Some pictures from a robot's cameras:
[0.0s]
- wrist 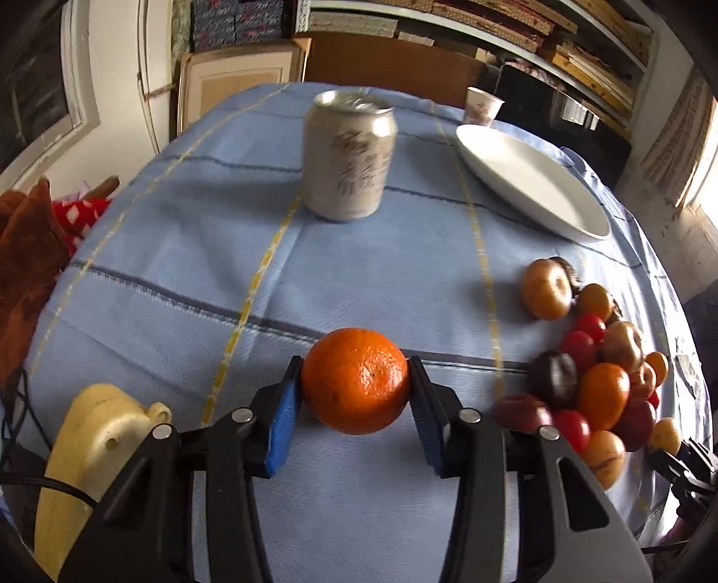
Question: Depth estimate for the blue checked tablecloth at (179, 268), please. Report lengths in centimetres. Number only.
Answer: 16.2

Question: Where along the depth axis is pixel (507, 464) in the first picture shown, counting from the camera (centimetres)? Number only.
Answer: 6.2

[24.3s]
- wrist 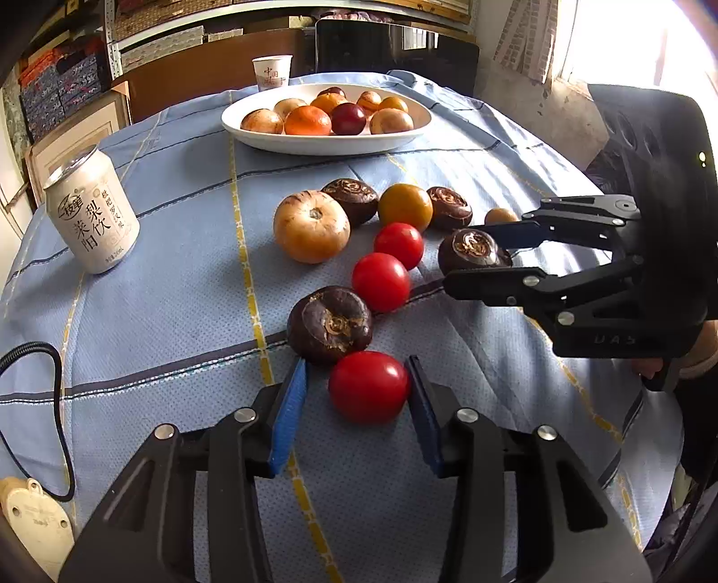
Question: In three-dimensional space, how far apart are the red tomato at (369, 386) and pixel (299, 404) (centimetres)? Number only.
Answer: 3.0

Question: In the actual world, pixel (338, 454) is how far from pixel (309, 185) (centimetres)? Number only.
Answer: 19.8

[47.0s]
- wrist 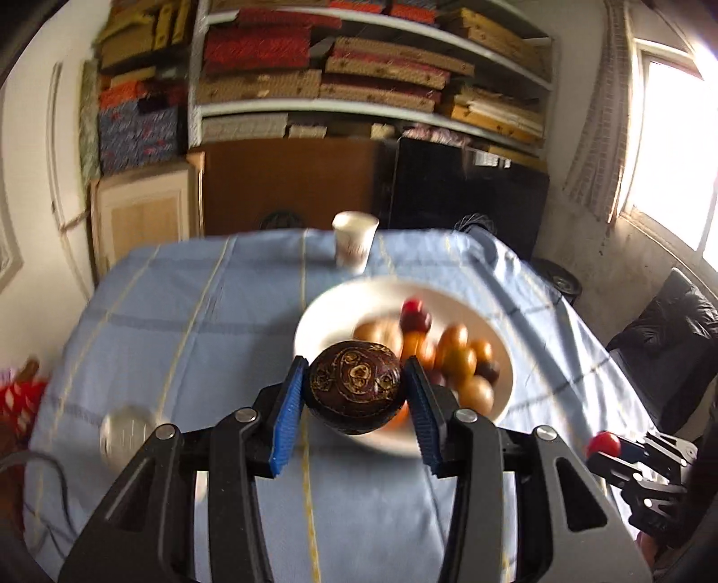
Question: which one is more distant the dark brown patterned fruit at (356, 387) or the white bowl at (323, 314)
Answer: white bowl

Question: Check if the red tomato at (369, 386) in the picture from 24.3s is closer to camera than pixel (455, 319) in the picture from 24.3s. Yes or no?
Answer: yes

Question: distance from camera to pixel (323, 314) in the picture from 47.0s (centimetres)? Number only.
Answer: 33.4

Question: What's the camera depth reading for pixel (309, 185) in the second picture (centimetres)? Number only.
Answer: 21.7

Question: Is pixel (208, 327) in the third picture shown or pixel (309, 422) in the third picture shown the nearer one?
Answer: pixel (309, 422) in the third picture shown

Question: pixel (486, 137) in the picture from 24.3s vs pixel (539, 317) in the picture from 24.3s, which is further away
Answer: pixel (486, 137) in the picture from 24.3s

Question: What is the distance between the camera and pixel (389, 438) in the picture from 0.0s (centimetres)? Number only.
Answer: 12.2

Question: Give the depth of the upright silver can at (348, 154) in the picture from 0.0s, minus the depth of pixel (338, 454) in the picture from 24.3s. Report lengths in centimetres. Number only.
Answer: 5.3

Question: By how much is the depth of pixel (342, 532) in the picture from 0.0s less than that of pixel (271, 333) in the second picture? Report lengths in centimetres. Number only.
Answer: 5.1

